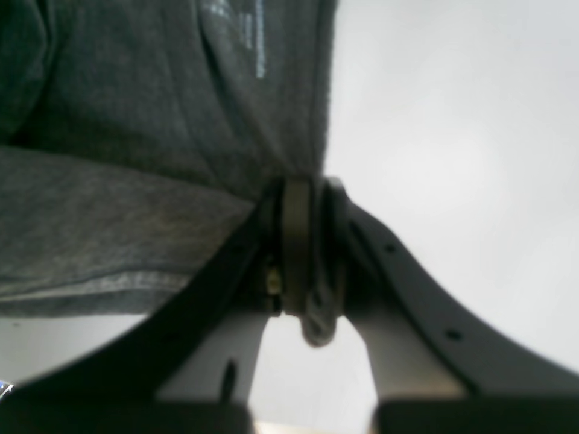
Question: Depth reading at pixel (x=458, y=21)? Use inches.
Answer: Close to 4.5 inches.

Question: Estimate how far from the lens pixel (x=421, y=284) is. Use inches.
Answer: Somewhere near 2.7 inches.

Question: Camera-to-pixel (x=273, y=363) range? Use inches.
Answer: I'd say 6.0 inches.

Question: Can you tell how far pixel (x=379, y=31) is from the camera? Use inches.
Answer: Close to 4.6 inches.

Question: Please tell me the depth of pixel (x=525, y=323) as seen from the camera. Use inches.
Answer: Roughly 5.8 inches.

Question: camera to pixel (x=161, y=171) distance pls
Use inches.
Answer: Its depth is about 5.3 inches.

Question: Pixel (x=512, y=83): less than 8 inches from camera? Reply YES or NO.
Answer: YES.

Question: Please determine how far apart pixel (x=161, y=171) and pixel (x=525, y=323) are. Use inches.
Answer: They're about 6.9 inches apart.

